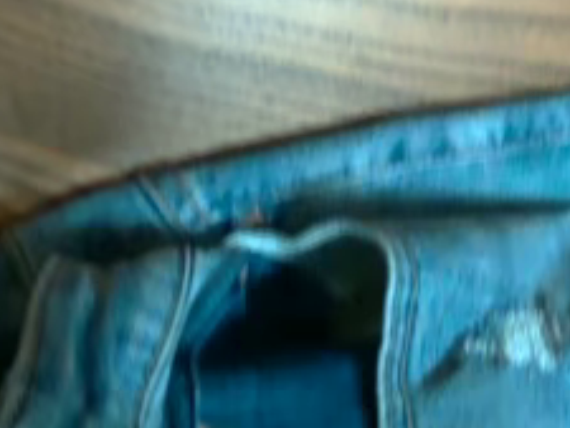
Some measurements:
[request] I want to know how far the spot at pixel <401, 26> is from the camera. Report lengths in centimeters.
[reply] around 24.6cm
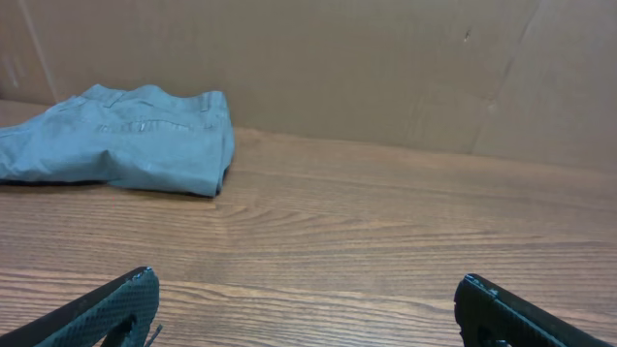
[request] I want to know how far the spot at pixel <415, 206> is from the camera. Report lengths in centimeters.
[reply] around 44.8cm
